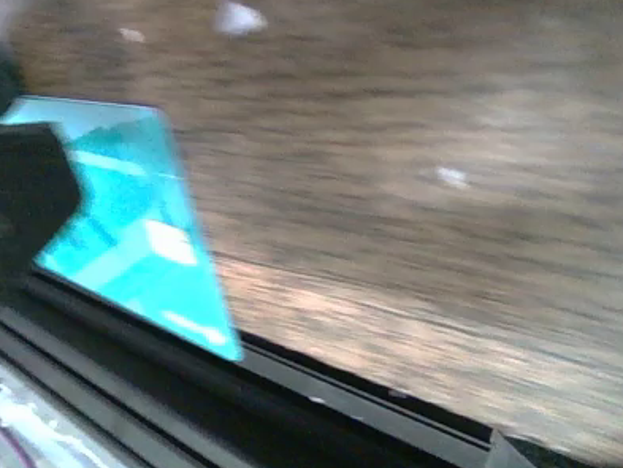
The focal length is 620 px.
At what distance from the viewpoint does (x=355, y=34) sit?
0.216ft

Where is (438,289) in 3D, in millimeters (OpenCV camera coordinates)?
(15, 7, 78)

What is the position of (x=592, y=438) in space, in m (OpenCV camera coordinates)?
(0.032, 0.024, 0.075)

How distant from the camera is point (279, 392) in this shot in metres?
0.15

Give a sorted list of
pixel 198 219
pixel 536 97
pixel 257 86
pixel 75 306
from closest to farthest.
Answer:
pixel 536 97, pixel 257 86, pixel 198 219, pixel 75 306

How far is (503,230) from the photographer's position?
0.07 meters

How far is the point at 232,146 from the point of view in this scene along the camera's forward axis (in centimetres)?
8.9

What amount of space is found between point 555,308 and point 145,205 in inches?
2.92

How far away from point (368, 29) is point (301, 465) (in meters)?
0.10

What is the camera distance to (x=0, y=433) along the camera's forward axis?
390mm

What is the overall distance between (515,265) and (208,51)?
1.83 inches

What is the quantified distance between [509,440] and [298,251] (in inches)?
1.58

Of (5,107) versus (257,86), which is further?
(5,107)

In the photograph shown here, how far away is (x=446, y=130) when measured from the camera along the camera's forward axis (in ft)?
0.21

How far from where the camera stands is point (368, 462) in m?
0.14

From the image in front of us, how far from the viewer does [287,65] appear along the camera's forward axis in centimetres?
7.4

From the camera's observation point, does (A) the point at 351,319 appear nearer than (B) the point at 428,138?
No

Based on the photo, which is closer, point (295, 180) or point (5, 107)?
point (295, 180)

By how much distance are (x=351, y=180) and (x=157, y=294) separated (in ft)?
0.23

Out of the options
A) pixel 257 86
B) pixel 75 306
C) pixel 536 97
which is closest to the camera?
pixel 536 97

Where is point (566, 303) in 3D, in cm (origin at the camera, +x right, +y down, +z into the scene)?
(2.6, 0.7, 6.7)

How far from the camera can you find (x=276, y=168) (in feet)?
0.28
